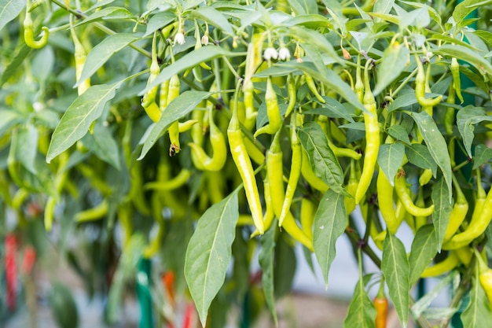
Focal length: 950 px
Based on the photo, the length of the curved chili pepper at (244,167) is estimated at 117 mm.
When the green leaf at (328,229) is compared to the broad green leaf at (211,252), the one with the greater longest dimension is the broad green leaf.
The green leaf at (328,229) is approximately 27 mm in width.
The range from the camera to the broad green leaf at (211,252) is 813 mm.
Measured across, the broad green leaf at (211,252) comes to 38 mm.
